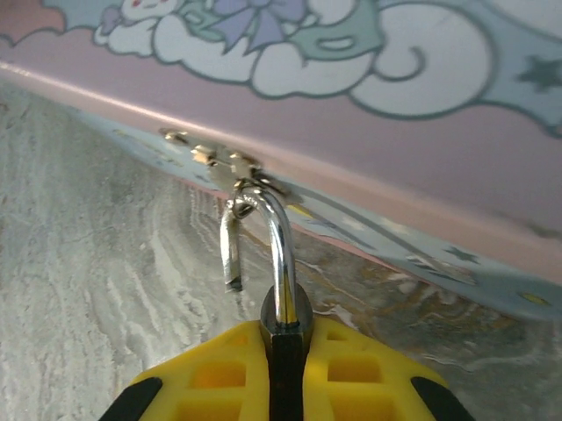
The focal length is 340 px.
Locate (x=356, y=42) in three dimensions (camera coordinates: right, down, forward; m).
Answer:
(0.013, -0.029, 0.058)

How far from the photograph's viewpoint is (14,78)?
0.277 ft

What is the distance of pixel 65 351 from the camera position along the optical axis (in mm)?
134

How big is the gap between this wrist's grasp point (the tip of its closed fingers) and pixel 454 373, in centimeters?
5.0

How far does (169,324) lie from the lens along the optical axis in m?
0.13

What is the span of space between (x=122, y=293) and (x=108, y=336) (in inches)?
0.65

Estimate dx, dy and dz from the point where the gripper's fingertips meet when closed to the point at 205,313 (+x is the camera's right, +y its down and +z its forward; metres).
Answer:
(-0.029, 0.002, 0.030)

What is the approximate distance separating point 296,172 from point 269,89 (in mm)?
15

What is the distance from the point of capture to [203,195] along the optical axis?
5.51 inches

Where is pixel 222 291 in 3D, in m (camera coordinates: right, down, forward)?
(-0.022, 0.029, 0.125)

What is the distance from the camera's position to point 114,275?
139 millimetres

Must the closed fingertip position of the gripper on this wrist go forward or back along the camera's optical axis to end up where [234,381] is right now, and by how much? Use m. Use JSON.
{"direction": "back", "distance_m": 0.022}

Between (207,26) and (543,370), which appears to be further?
(543,370)

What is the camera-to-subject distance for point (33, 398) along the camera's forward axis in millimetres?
131

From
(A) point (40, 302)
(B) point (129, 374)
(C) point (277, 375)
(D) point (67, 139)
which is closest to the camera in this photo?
(C) point (277, 375)

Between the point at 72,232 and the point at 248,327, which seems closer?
the point at 248,327

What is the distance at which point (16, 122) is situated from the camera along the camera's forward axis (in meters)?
0.19

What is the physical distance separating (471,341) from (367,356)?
0.159 feet

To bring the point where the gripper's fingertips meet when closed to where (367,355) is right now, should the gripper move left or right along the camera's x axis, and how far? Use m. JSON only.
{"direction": "right", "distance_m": 0.017}

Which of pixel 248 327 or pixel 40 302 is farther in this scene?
pixel 40 302

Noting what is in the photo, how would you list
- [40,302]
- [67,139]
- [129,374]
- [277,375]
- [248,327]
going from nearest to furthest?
[277,375] < [248,327] < [129,374] < [40,302] < [67,139]

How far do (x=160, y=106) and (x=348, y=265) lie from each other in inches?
3.09

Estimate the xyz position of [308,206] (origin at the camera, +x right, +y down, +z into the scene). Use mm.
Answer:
(6, -1, 82)

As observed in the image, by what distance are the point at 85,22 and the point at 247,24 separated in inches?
1.66

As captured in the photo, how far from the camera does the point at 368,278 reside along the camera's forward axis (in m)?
0.11

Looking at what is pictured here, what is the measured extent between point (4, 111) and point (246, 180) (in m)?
0.19

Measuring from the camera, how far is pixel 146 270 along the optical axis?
136 millimetres
